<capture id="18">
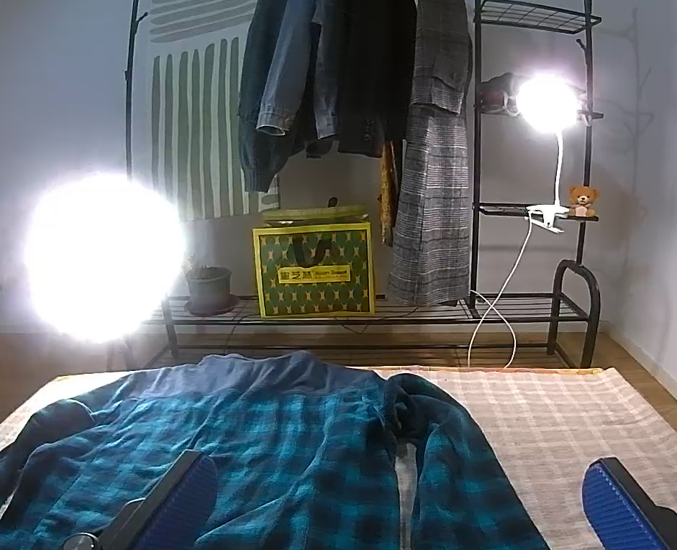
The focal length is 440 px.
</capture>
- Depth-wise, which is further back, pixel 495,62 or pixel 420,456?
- Pixel 495,62, by depth.
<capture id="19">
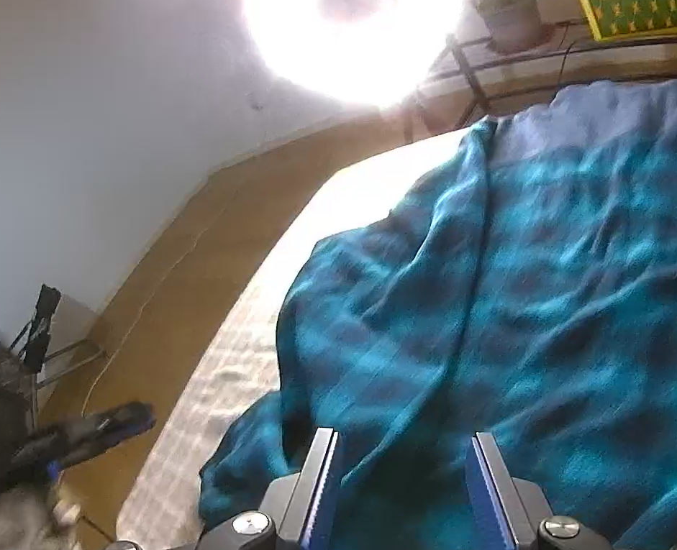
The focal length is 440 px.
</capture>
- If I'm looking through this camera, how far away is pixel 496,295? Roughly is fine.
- Its depth is about 0.3 meters.
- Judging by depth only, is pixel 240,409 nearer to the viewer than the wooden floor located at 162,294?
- Yes
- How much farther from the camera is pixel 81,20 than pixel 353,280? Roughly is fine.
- It's 1.8 meters deeper.
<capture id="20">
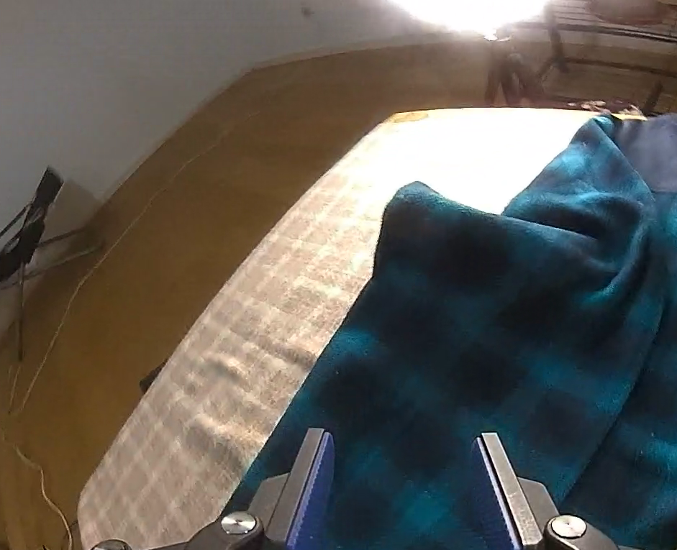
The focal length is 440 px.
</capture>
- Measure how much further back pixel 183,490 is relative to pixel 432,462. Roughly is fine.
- The gap is 0.1 meters.
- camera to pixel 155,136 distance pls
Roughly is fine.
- The depth is 2.6 meters.
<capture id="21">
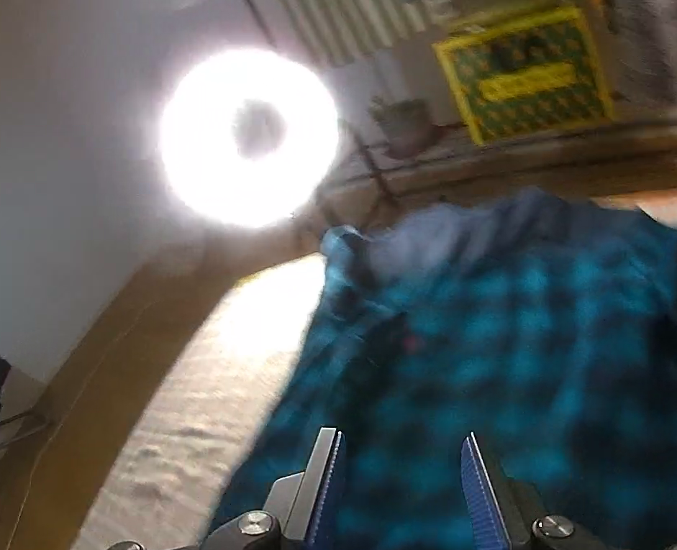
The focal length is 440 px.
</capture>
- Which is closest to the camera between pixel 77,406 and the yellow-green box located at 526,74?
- That's the yellow-green box located at 526,74.
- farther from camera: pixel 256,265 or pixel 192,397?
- Pixel 256,265 is further.
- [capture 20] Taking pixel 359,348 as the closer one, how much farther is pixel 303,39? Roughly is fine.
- 2.1 meters farther.
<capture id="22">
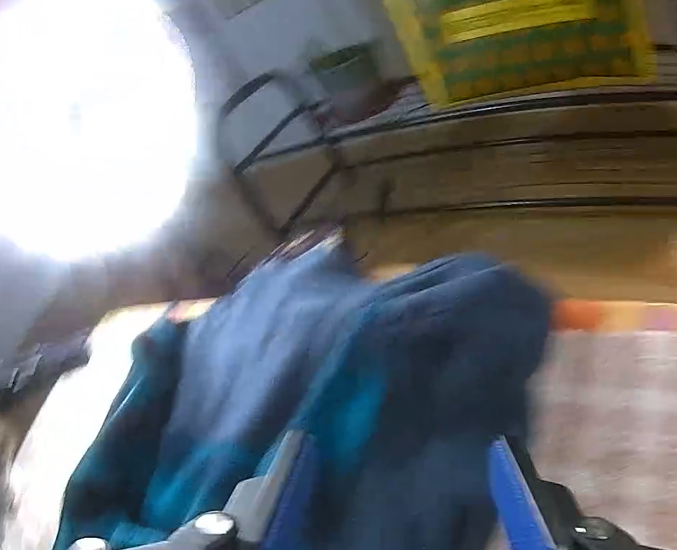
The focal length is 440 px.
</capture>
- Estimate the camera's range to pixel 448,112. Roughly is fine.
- Estimated at 0.7 meters.
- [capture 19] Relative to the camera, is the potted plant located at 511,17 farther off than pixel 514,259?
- Yes
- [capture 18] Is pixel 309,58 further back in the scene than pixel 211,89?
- No
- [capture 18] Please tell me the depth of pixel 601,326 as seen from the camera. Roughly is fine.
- Roughly 1.7 meters.
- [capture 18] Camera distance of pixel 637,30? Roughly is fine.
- I'd say 1.3 meters.
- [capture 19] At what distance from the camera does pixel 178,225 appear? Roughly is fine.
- Looks like 2.8 meters.
